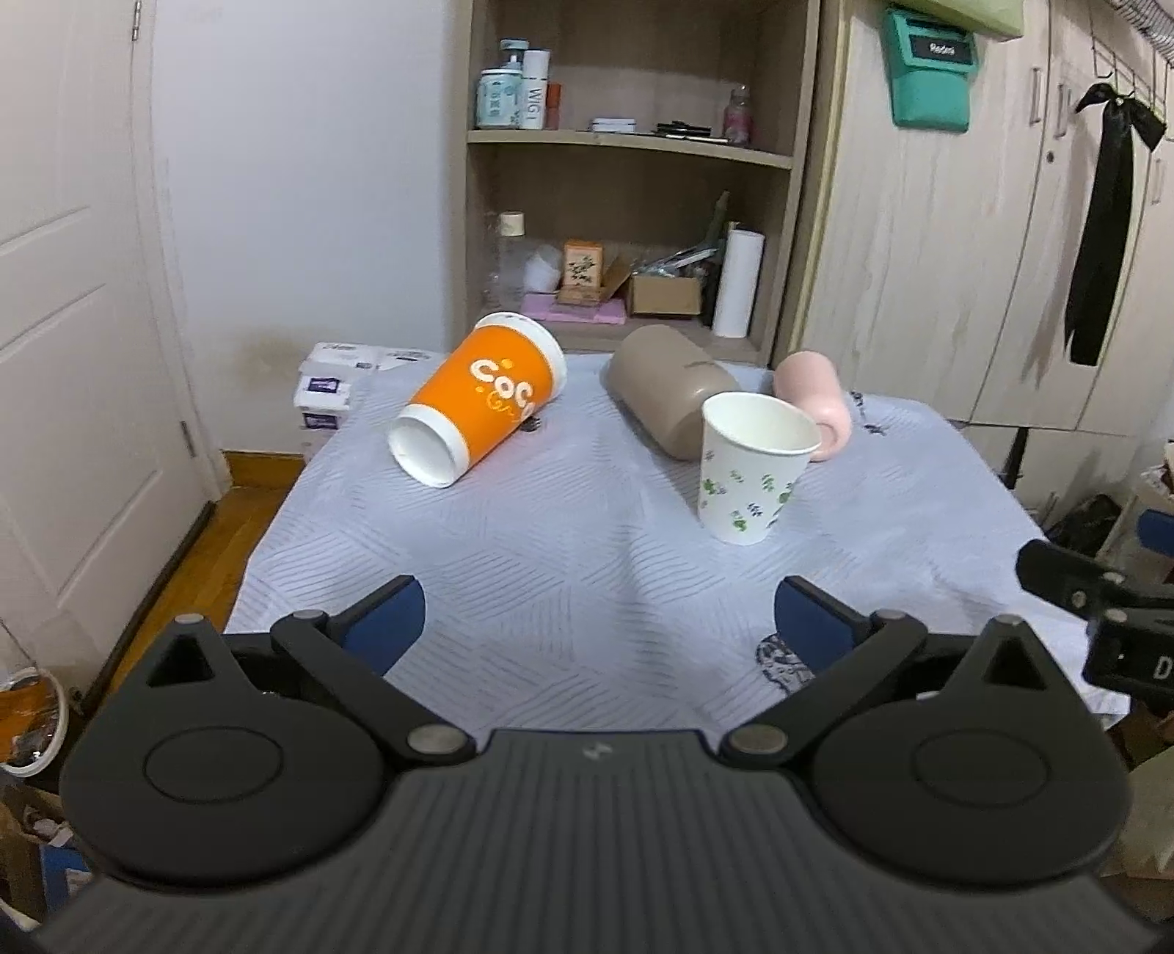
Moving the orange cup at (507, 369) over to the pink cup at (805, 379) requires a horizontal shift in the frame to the right.
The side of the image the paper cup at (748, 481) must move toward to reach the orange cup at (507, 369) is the left.
